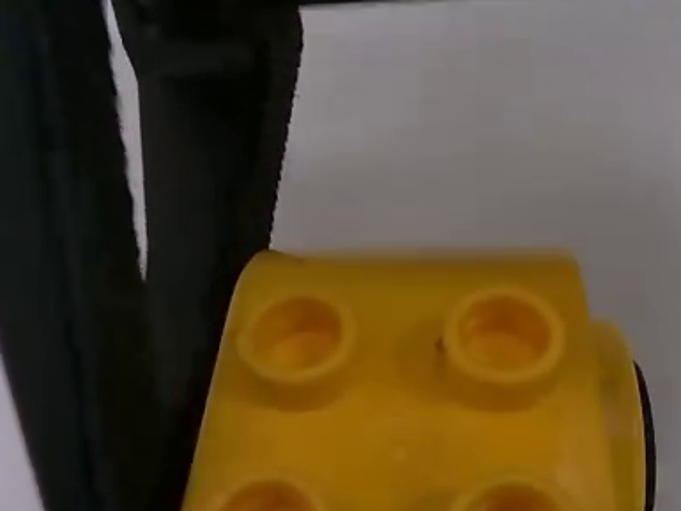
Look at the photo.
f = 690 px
For this image, determine the depth of the surface at (632, 119). [centimeters] Digits only.
Answer: 16.1
For this image, determine the depth of the surface at (372, 186). [centimeters] Digits only.
Answer: 16.0
For this image, determine the depth of the surface at (328, 160). [centimeters] Digits only.
Answer: 16.9
For this image, determine the depth of the surface at (165, 78). [centimeters] Digits only.
Answer: 8.6
For this image, determine the depth of the surface at (368, 310). [centimeters] Digits only.
Answer: 6.0
